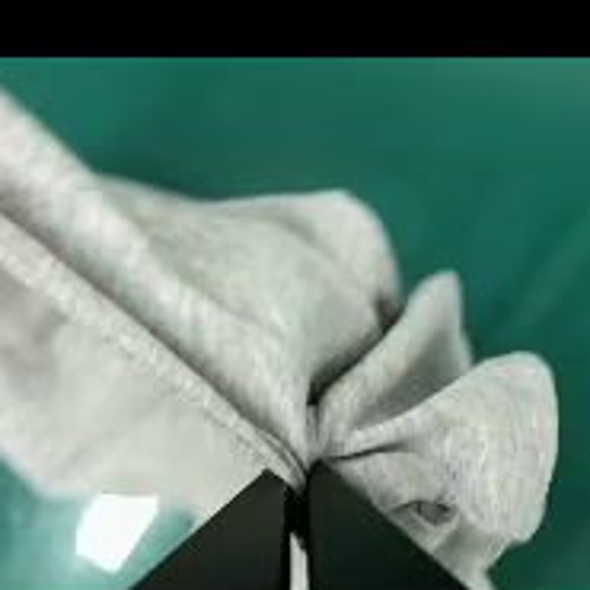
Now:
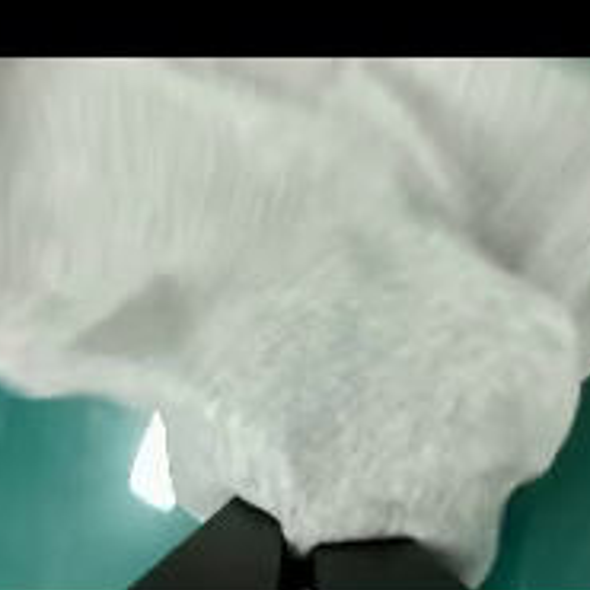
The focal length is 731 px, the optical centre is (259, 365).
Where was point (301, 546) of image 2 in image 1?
moved
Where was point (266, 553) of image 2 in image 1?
on the gripper
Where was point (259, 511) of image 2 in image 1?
on the gripper
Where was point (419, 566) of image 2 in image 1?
on the gripper
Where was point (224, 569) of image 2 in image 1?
on the gripper
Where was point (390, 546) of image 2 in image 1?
on the gripper
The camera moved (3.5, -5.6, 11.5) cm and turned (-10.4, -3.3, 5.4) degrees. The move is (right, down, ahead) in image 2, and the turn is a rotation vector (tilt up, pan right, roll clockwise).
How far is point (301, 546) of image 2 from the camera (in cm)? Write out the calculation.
Match in image 1: it moved, so can't triangulate
Depth by eye ≈ 13.7 cm
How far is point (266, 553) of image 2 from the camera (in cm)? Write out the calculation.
Match in image 1: it moves with the camera, so can't triangulate
Depth by eye ≈ 11.9 cm
